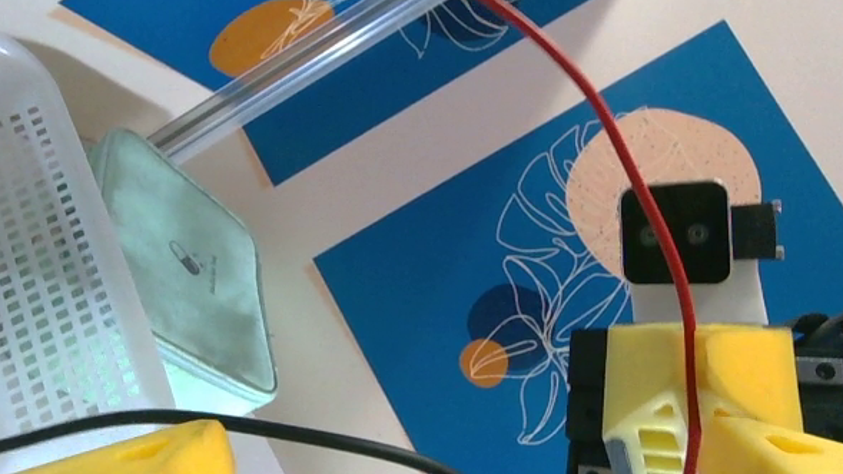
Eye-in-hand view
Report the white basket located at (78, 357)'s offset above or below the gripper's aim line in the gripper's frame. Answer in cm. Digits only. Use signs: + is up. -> -16.7
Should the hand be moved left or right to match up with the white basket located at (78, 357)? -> left
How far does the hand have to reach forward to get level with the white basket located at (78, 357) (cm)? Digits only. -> 23.8
